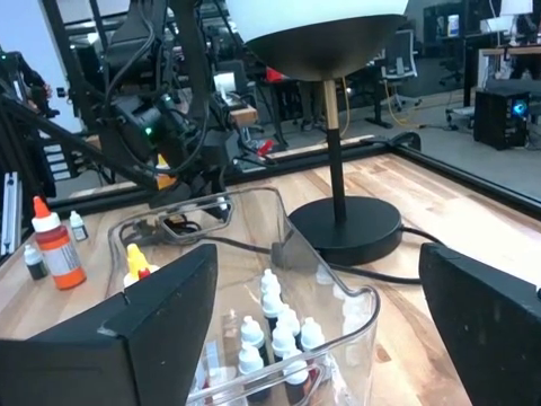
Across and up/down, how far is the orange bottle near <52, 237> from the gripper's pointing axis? Left: 30.2 centimeters / down: 13.5 centimeters.
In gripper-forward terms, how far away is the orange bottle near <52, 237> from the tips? About 30.0 centimeters.
